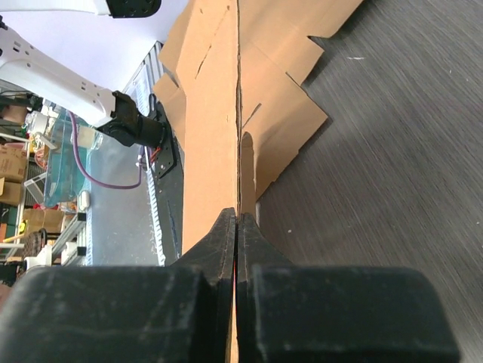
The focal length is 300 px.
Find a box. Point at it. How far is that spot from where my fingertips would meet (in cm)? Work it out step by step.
Where the fingertips would meet: pixel (237, 217), depth ≈ 14.9 cm
Box: pixel (10, 190), depth ≈ 431.8 cm
Ahead = object depth - fingertip depth = 431.8 - 14.9 = 416.9 cm
Right of the fingertips ≈ -342.1 cm
Down from the fingertips ≈ 12.6 cm
Total distance = √(ahead² + right² + down²) = √(416.9² + (-342.1)² + 12.6²) = 539.4 cm
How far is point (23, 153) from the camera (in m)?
4.675
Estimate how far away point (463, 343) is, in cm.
25.2
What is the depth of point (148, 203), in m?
0.679
